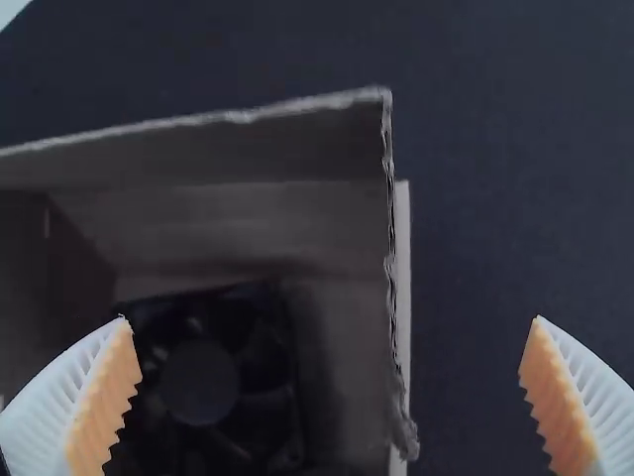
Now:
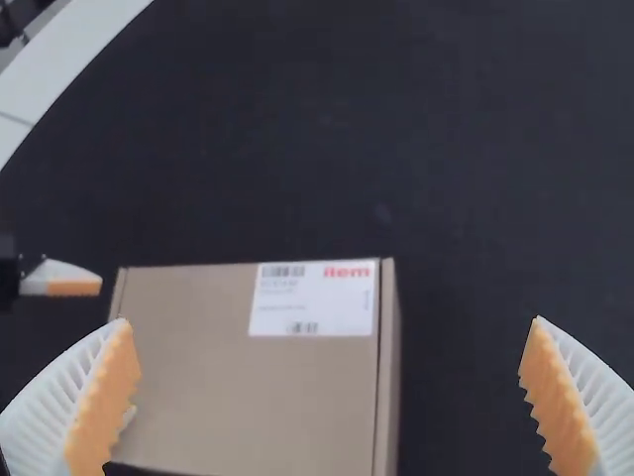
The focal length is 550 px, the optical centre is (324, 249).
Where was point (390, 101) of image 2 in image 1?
[381, 26]
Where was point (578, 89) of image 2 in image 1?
[593, 33]
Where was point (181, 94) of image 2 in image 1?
[139, 19]
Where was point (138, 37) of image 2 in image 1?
out of view
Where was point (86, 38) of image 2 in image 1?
out of view
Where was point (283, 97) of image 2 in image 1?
[255, 19]
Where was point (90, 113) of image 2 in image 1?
[38, 43]
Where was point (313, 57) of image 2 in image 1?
out of view
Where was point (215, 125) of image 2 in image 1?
[174, 48]
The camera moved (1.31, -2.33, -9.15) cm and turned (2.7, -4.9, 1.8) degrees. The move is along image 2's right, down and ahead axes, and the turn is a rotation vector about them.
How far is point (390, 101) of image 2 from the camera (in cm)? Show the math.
Match in image 1: (381, 26)
Lens distortion: too large to triangulate
Estimated depth ≈ 50.7 cm
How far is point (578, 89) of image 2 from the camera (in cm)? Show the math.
Match in image 1: (593, 33)
Lens distortion: too large to triangulate
Estimated depth ≈ 47.8 cm
